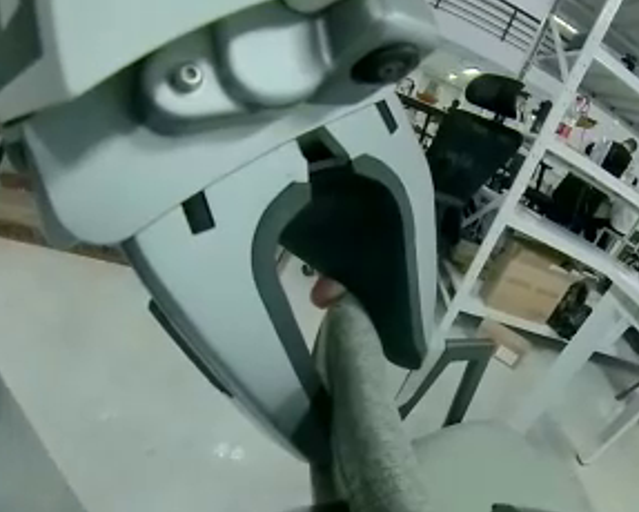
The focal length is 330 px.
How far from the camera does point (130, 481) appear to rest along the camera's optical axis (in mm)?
734

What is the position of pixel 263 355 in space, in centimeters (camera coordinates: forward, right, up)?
(9.5, -1.6, -2.7)

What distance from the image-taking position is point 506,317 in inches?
59.51

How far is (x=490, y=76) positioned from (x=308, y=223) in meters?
1.736

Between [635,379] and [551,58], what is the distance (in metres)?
2.144

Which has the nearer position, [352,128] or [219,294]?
[219,294]

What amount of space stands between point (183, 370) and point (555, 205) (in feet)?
10.612

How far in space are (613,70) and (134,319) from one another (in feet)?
6.867

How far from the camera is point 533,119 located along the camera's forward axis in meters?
1.469

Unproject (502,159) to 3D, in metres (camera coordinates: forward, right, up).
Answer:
(1.333, 0.755, 0.456)

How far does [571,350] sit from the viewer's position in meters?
0.696

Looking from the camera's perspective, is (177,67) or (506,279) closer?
(177,67)

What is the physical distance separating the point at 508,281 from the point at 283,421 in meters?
1.644

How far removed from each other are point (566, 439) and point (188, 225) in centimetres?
162.8

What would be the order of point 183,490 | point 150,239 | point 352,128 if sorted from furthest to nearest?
point 183,490 > point 352,128 > point 150,239

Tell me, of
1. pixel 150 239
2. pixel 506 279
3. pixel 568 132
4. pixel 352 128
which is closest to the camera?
pixel 150 239

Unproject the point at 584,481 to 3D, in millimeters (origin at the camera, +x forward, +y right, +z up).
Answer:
(841, 1011, -864)

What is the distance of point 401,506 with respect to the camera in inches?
3.06

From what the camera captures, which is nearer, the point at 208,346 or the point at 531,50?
the point at 208,346

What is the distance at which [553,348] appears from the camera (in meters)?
1.676

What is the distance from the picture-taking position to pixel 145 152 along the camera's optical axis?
8.0 cm

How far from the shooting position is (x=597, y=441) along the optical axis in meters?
0.874

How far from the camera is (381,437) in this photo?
0.096 metres
